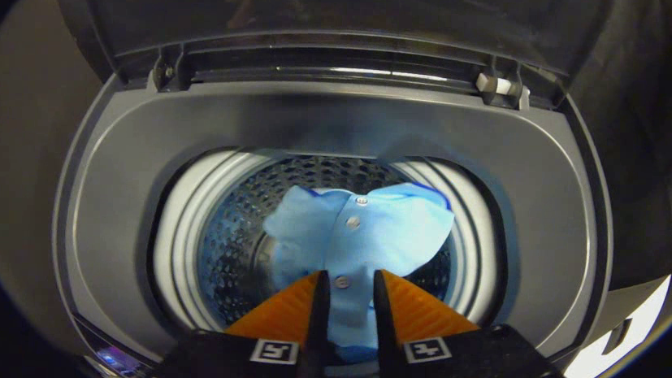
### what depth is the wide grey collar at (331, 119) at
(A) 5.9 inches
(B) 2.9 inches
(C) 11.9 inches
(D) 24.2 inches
(A) 5.9 inches

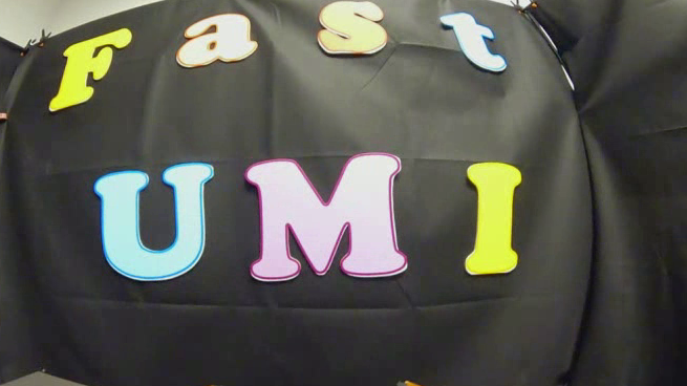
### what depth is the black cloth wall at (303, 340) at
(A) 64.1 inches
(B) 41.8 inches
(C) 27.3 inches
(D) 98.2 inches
(C) 27.3 inches

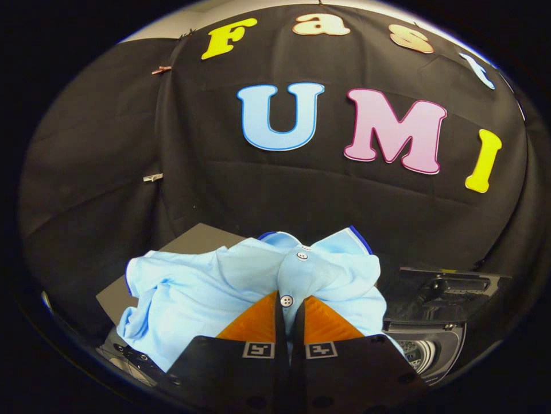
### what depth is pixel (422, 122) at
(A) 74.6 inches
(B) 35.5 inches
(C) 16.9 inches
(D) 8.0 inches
(C) 16.9 inches

